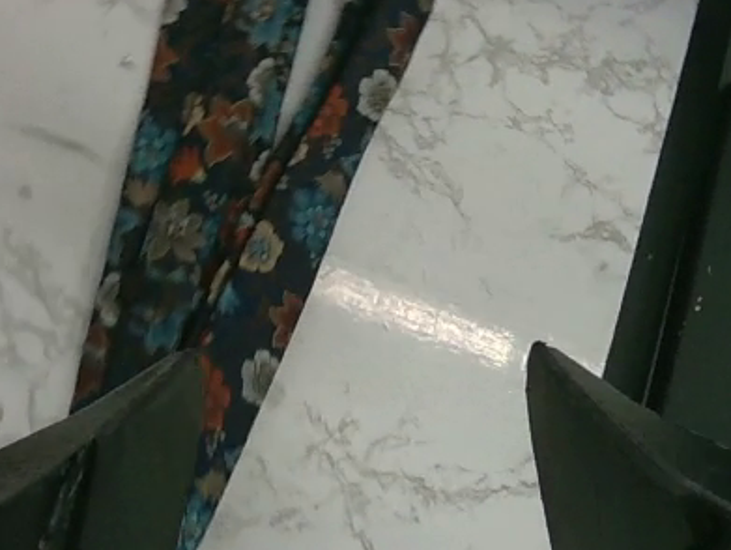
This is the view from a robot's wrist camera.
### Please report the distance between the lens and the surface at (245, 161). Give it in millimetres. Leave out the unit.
374

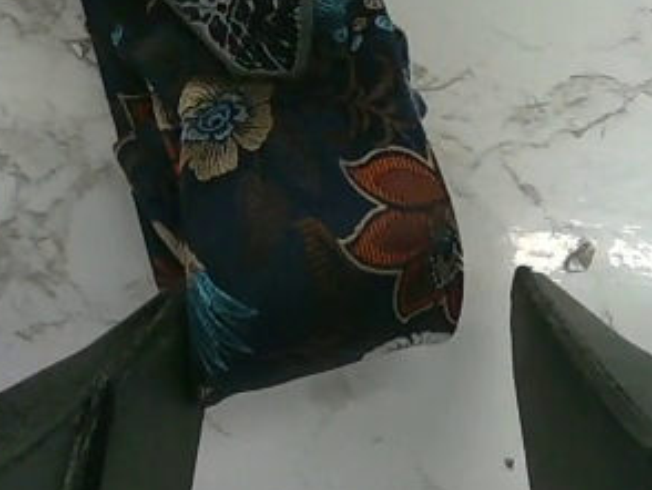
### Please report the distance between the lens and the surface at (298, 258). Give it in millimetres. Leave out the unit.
129

